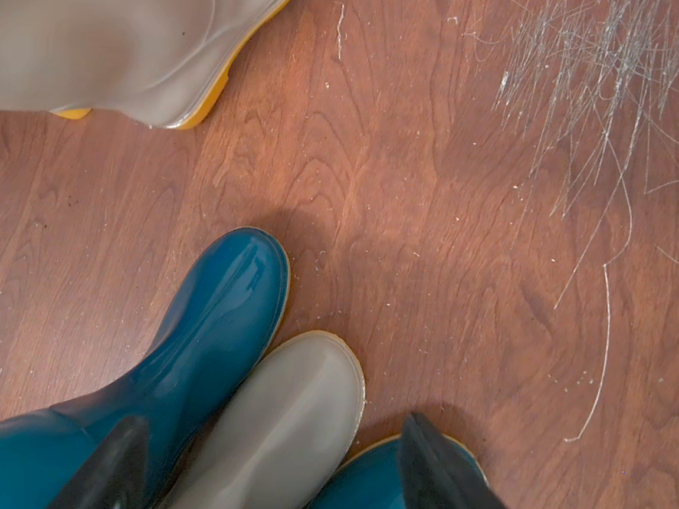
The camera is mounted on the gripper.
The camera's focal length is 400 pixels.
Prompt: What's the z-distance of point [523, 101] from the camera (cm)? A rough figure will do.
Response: Depth: 33 cm.

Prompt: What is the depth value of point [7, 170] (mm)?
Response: About 370 mm.

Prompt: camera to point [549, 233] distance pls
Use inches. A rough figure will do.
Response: Point [549, 233] sits about 13 in away.

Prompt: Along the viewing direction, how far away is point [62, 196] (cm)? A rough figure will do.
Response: Approximately 36 cm.

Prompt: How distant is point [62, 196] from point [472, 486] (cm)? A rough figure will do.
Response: It comes to 42 cm.

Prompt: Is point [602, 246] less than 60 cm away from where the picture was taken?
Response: Yes

